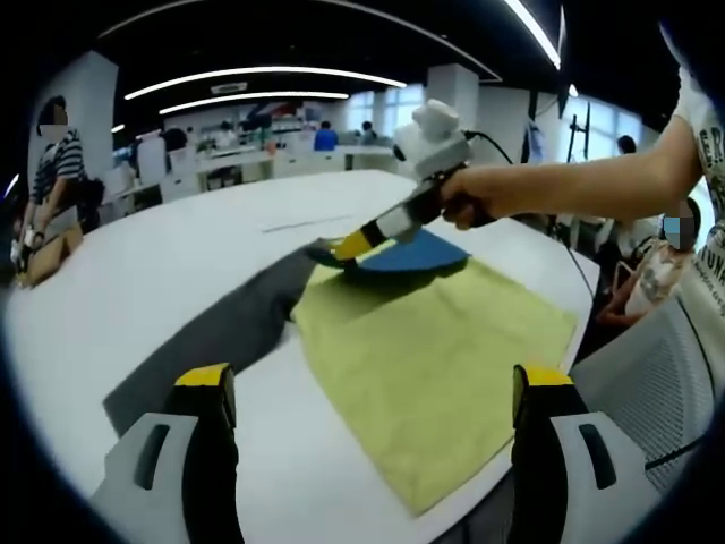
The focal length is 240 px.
Q1. which one closer to camera, pixel (508,87) or the dark grey sleeve near (215,334)?
A1. the dark grey sleeve near (215,334)

Q2. From this vantage point, how far off is pixel (477,409)? No need to be exact.
A2. 0.18 m

Q3. Check which of pixel (346,307) and the yellow-green template near (436,357) is farther from the camera.
A3. pixel (346,307)

Q4. What's the 3D distance pixel (358,346) to the dark grey sleeve near (215,334)? No need to be exact.
A4. 0.17 m

Q5. Which object, pixel (358,346) or the white table near (170,261), has more distance to the camera?
A5. the white table near (170,261)

Q6. How far is it from the white table near (170,261) over to pixel (508,87)? No need to be exact.
A6. 5.67 m

